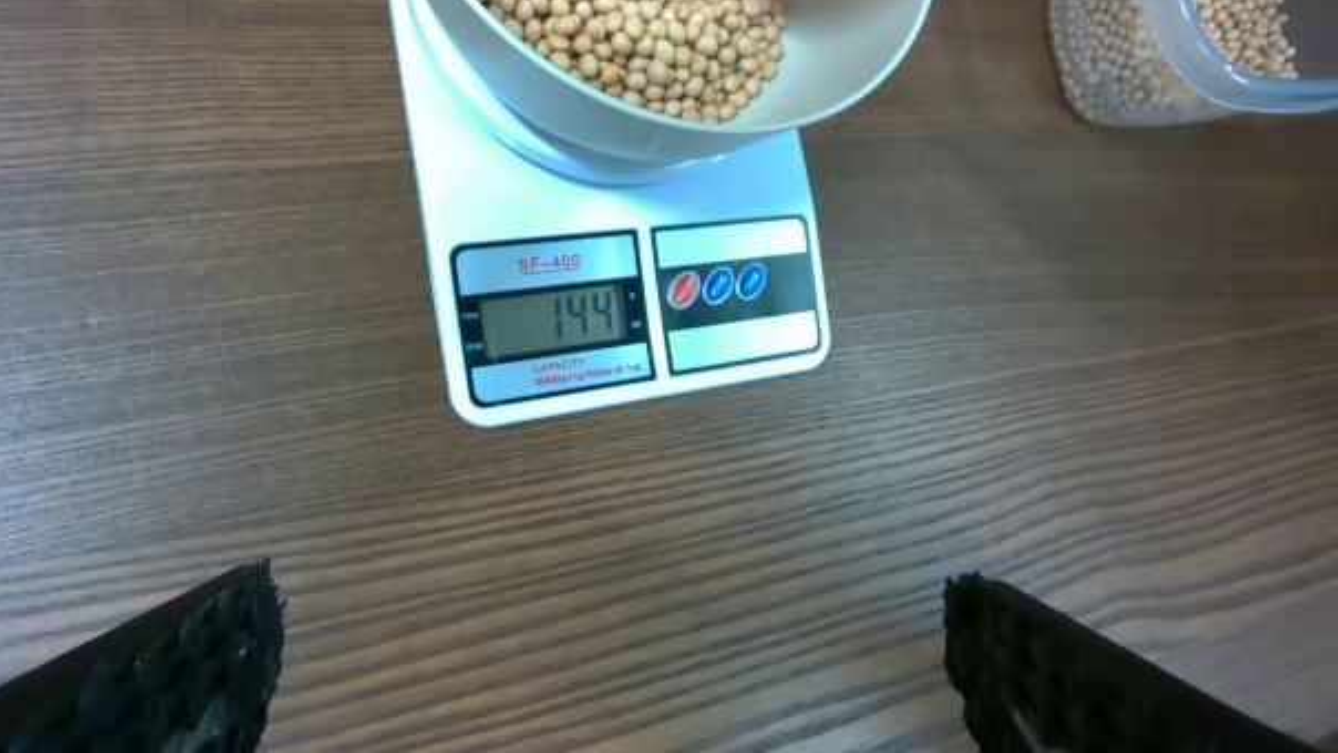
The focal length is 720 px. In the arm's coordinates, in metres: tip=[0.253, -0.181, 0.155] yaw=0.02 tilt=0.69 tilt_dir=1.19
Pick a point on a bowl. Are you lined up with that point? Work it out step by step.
Bowl: at (862, 71)
Going straight down, the gripper lands at: (483, 528)
Gap right in the picture ≈ 0.095 m
Gap up in the picture ≈ 0.137 m
Picture right, in the arm's axes = (cos(yaw), sin(yaw)) = (cos(0.02), sin(0.02)) = (1.000, 0.020)
Picture up, in the arm's axes = (-sin(yaw), cos(yaw)) = (-0.020, 1.000)
Move = gap right × picture right + gap up × picture up = 0.095 × (1.000, 0.020) + 0.137 × (-0.020, 1.000) = (0.092, 0.139) m
Target = tip + move = (0.253, -0.181) + (0.092, 0.139) = (0.345, -0.042) m
Distance to move = √(0.092² + 0.139²) = 0.167 m
Lined up (within 0.02 m)? 0.167 ≥ 0.02, so no
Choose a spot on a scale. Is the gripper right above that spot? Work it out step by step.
Scale: at (583, 399)
Going straight down, the gripper lands at: (483, 528)
Gap right in the picture ≈ 0.032 m
Gap up in the picture ≈ 0.045 m
Picture right, in the arm's axes = (cos(yaw), sin(yaw)) = (cos(0.02), sin(0.02)) = (1.000, 0.020)
Picture up, in the arm's axes = (-sin(yaw), cos(yaw)) = (-0.020, 1.000)
Move = gap right × picture right + gap up × picture up = 0.032 × (1.000, 0.020) + 0.045 × (-0.020, 1.000) = (0.031, 0.046) m
Target = tip + move = (0.253, -0.181) + (0.031, 0.046) = (0.284, -0.135) m
Distance to move = √(0.031² + 0.046²) = 0.055 m
Lined up (within 0.02 m)? 0.055 ≥ 0.02, so no
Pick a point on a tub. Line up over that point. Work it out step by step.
Tub: at (1192, 45)
Going straight down, the gripper lands at: (483, 528)
Gap right in the picture ≈ 0.280 m
Gap up in the picture ≈ 0.199 m
Picture right, in the arm's axes = (cos(yaw), sin(yaw)) = (cos(0.02), sin(0.02)) = (1.000, 0.020)
Picture up, in the arm's axes = (-sin(yaw), cos(yaw)) = (-0.020, 1.000)
Move = gap right × picture right + gap up × picture up = 0.280 × (1.000, 0.020) + 0.199 × (-0.020, 1.000) = (0.276, 0.205) m
Target = tip + move = (0.253, -0.181) + (0.276, 0.205) = (0.529, 0.024) m
Distance to move = √(0.276² + 0.205²) = 0.344 m
Lined up to begin with (within 0.02 m)? 0.344 ≥ 0.02, so no
